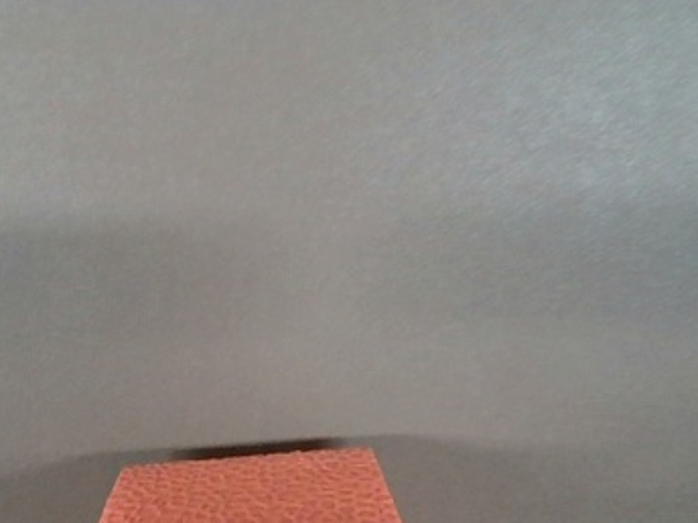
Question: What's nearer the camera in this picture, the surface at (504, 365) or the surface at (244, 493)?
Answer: the surface at (244, 493)

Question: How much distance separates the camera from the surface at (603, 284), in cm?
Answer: 20.6 centimetres

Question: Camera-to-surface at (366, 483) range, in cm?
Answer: 16.7 centimetres

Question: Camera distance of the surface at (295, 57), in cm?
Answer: 19.4 centimetres

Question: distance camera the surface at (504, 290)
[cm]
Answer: 20.4 centimetres

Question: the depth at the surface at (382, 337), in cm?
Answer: 20.2 centimetres

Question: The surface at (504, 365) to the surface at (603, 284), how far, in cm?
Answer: 3.3 centimetres

